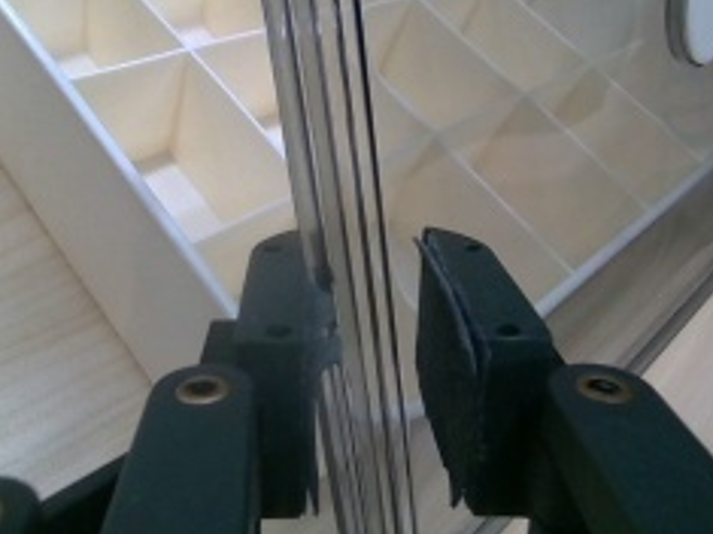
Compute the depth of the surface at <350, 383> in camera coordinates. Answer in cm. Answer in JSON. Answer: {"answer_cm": 9.1}
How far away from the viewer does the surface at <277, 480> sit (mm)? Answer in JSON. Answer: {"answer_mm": 80}
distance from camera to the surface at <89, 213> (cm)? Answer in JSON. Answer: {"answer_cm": 16.2}
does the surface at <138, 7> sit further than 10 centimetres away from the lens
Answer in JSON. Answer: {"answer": true}
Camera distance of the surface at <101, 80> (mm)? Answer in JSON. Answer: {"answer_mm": 185}
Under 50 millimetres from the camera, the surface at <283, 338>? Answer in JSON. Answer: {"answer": false}
